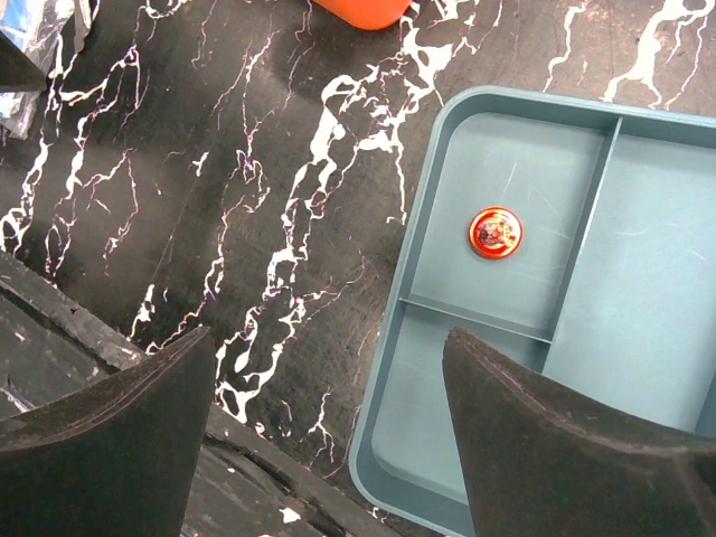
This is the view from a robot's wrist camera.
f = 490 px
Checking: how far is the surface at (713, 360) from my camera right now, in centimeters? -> Depth: 23 centimeters.
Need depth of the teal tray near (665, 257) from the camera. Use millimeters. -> The depth is 234 millimeters.
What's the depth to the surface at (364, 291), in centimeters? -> The surface at (364, 291) sits about 28 centimeters away.
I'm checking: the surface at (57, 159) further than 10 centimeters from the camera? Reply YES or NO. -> YES
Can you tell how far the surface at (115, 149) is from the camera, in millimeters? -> Estimated at 319 millimeters.
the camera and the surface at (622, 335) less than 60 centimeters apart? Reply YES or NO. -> YES
